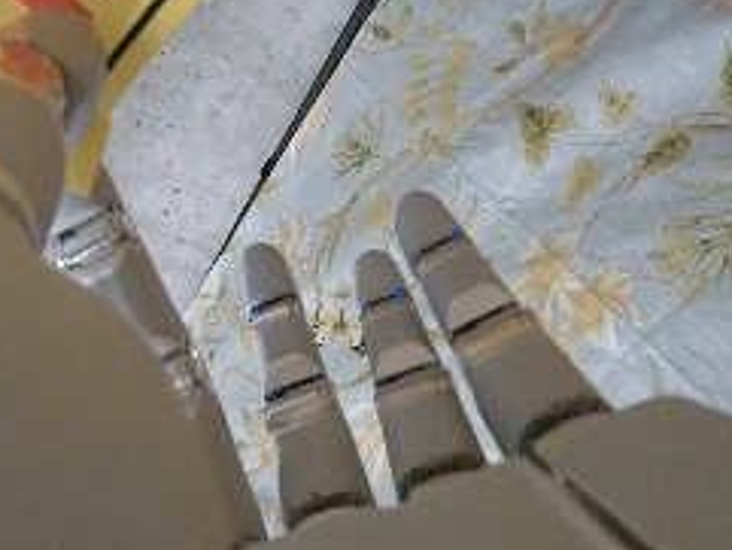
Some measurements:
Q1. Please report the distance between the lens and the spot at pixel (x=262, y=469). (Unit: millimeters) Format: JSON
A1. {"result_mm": 696}

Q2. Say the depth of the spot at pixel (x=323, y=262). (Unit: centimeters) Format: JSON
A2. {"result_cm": 71.0}

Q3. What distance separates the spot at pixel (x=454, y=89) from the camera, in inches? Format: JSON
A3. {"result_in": 25.8}

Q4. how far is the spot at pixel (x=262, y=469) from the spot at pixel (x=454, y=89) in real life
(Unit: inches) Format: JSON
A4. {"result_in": 15.4}

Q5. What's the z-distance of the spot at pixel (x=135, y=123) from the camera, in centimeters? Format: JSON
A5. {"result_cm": 81.3}

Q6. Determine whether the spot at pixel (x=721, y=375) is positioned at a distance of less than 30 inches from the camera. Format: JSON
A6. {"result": true}

